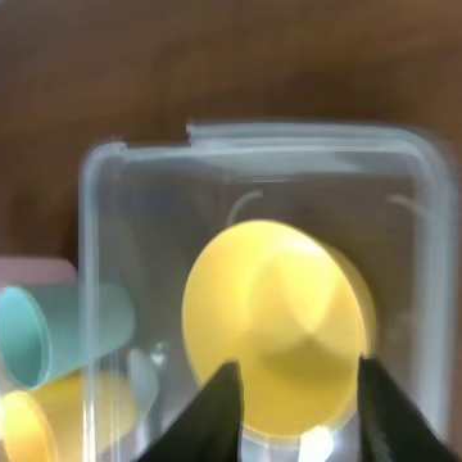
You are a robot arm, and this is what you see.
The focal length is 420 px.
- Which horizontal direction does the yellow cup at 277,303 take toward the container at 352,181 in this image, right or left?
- right
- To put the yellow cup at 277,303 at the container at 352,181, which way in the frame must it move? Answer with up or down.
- up
